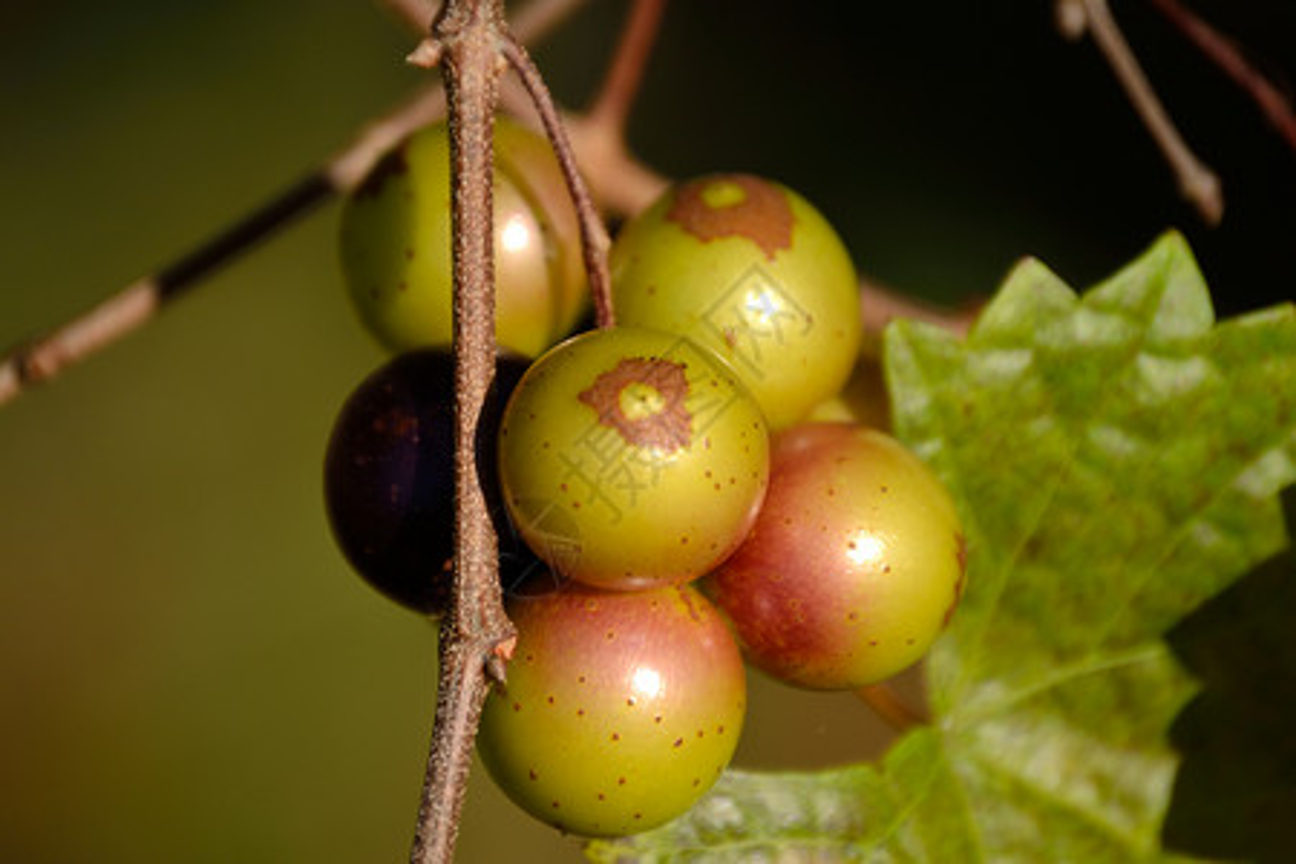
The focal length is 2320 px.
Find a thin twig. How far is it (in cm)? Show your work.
Pixel: (574, 182)
Endpoints: (516, 41), (614, 321)
Span in the image = √((614 - 516)² + (321 - 41)²) = 297 px
Physical span ≈ 2.8 cm
Depth = focal length · physical span / span in the image = 2320 · 2.8 / 297 = 21.9 cm
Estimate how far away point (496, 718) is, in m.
0.21
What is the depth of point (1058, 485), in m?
0.24
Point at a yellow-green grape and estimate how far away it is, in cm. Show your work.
Pixel: (632, 459)
Endpoints: (502, 424), (761, 493)
Span in the image = √((761 - 502)² + (493 - 424)²) = 268 px
Physical span ≈ 2.3 cm
Depth = focal length · physical span / span in the image = 2320 · 2.3 / 268 = 19.9 cm
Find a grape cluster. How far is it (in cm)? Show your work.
Pixel: (643, 491)
Endpoints: (430, 133), (804, 686)
Span in the image = √((804 - 430)² + (686 - 133)²) = 668 px
Physical span ≈ 6.2 cm
Depth = focal length · physical span / span in the image = 2320 · 6.2 / 668 = 21.5 cm
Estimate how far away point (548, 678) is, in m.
0.21
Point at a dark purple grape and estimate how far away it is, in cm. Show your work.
Pixel: (413, 479)
Endpoints: (407, 606), (419, 349)
Span in the image = √((419 - 407)² + (606 - 349)²) = 257 px
Physical span ≈ 2.4 cm
Depth = focal length · physical span / span in the image = 2320 · 2.4 / 257 = 21.7 cm
